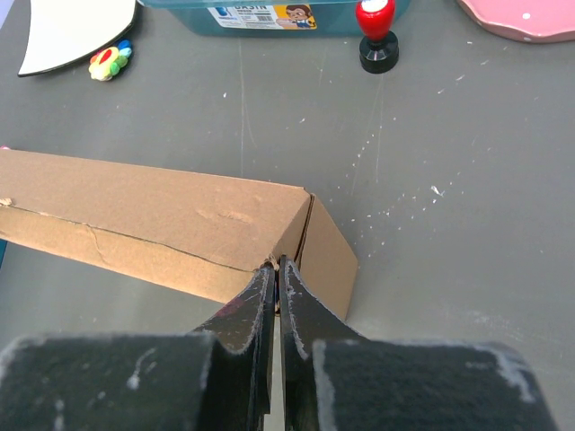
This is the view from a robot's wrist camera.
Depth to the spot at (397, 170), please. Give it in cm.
34 centimetres

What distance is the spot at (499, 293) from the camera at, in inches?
11 inches

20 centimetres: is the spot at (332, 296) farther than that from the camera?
Yep

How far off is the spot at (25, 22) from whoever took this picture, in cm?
62 centimetres

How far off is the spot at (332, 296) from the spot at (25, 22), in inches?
29 inches

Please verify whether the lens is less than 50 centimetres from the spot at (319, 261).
Yep

